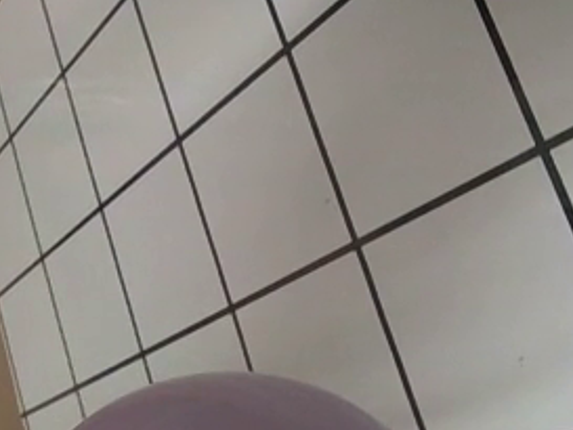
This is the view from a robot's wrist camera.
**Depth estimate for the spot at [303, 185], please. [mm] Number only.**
398

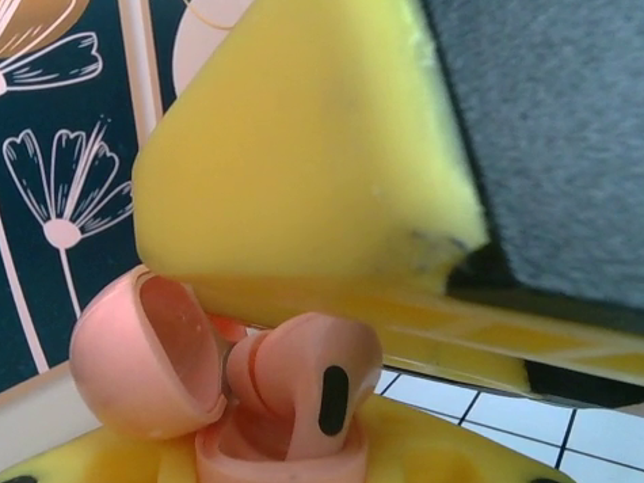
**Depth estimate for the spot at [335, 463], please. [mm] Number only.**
67

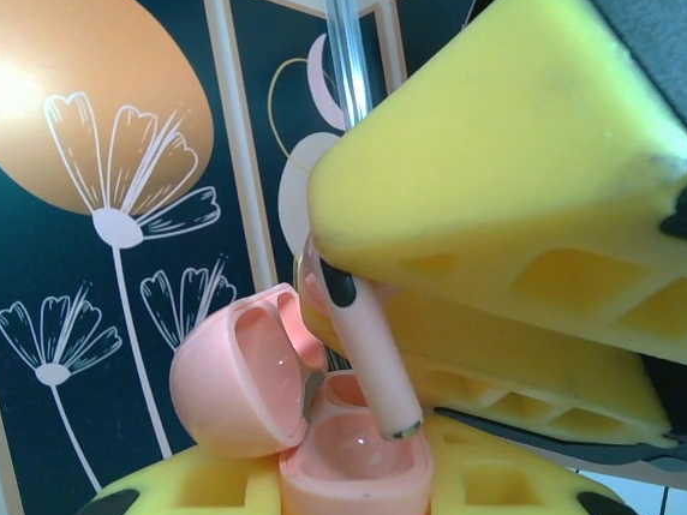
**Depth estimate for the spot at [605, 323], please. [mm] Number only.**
52

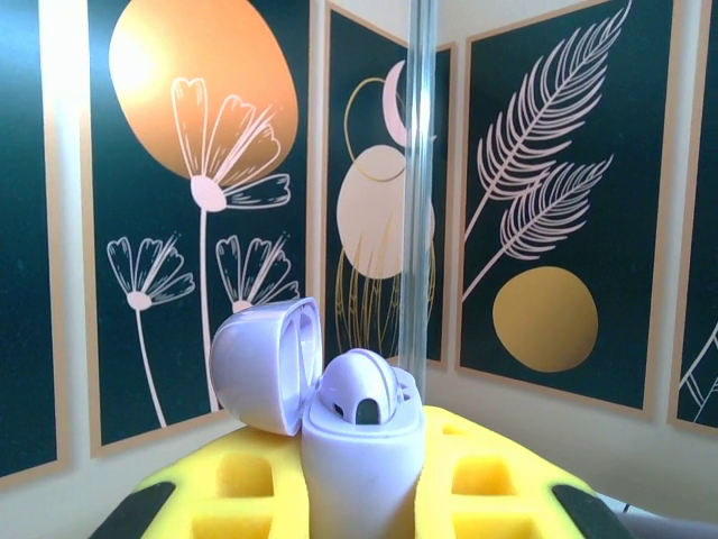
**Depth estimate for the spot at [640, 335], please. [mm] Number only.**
655

